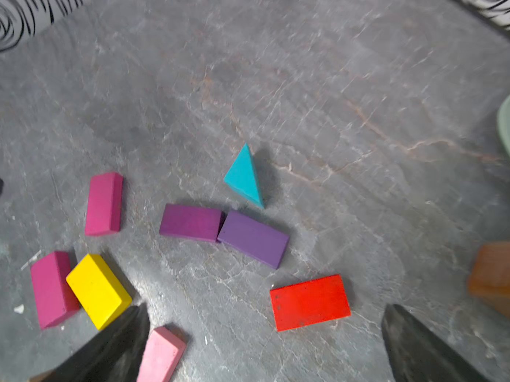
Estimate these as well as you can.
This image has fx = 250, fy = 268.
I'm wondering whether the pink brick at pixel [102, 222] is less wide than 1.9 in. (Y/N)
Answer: Y.
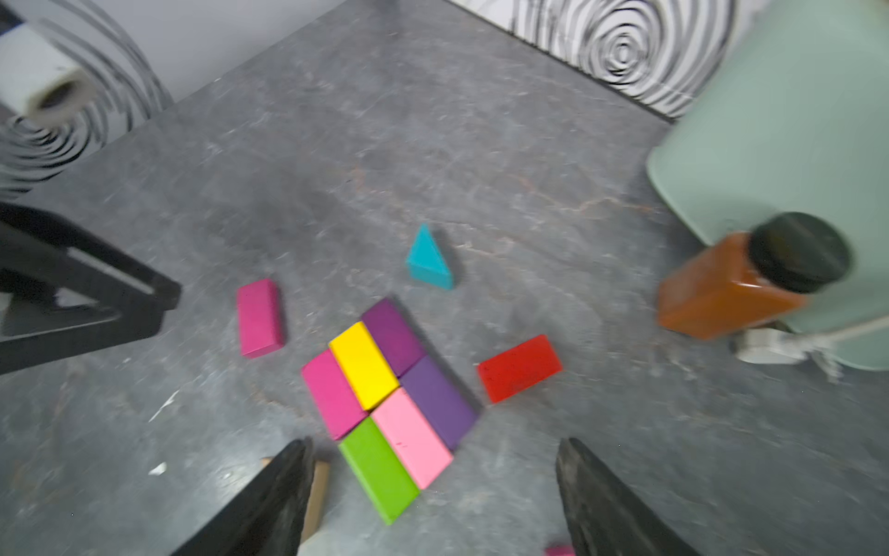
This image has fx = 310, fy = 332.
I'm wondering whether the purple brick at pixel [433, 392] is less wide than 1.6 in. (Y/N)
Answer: Y.
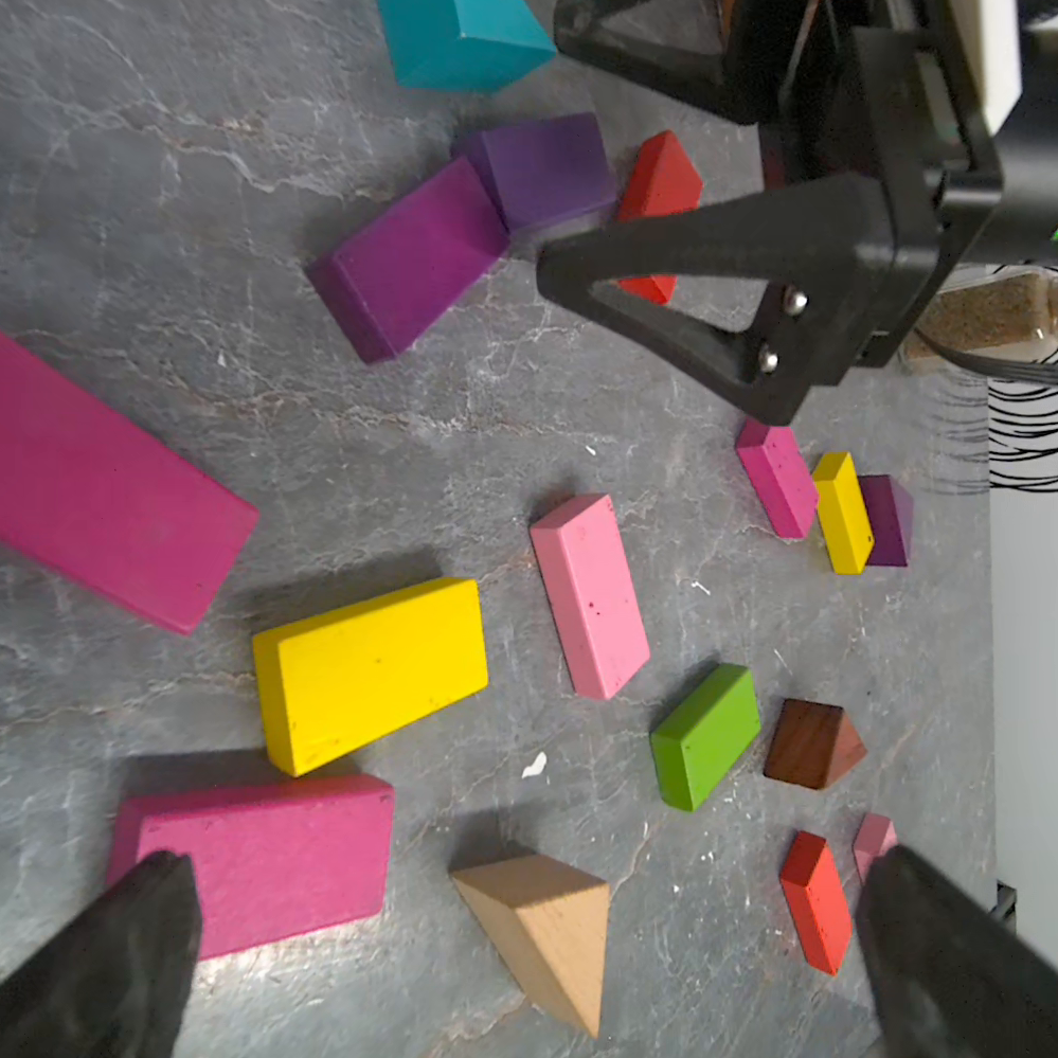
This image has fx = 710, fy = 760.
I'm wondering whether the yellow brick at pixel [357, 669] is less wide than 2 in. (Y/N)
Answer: Y.
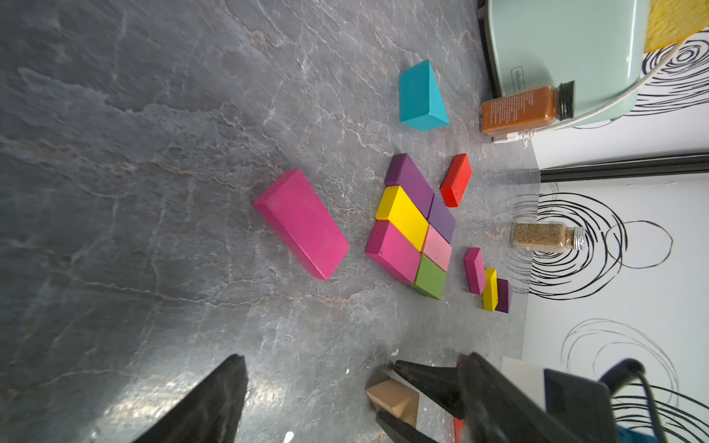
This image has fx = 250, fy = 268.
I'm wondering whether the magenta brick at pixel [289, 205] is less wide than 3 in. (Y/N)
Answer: Y.
